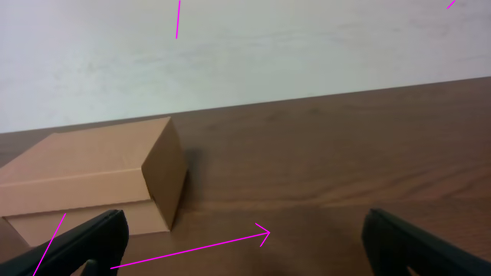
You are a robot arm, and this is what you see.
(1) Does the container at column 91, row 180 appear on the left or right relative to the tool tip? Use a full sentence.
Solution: To reach the container at column 91, row 180, the hand has to go left.
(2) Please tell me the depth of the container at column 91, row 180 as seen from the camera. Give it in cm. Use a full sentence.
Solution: By my estimate, the container at column 91, row 180 is 26.1 centimeters from the camera.
